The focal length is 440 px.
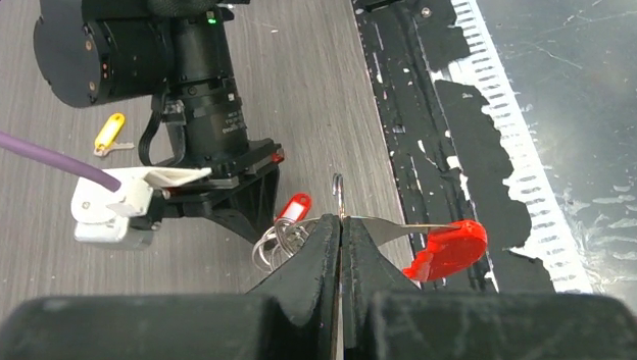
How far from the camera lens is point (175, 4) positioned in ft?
0.89

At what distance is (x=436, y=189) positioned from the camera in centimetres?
39.5

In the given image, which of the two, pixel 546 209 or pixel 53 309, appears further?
pixel 546 209

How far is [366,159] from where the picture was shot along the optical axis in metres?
0.43

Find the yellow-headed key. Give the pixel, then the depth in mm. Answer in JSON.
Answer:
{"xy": [110, 134], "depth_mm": 531}

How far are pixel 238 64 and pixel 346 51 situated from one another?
0.13 meters

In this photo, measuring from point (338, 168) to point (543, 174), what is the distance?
186mm

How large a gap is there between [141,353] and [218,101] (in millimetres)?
293

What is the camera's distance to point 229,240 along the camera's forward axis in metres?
0.44

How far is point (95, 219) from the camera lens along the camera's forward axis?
259 millimetres

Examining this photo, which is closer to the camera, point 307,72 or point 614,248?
point 614,248

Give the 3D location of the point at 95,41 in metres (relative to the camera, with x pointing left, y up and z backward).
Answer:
(0.118, 0.074, -0.238)

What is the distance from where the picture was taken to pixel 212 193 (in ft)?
1.00

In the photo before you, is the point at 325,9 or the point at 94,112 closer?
the point at 325,9

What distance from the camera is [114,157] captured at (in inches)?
20.53

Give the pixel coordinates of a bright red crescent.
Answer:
(445,249)

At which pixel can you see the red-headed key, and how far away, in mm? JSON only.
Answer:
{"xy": [294, 209], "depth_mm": 418}

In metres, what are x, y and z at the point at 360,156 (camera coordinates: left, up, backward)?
(-0.042, 0.023, -0.430)

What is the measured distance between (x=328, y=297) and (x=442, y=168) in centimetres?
33.5

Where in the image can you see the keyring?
(274, 240)

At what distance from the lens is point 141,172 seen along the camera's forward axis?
0.26m
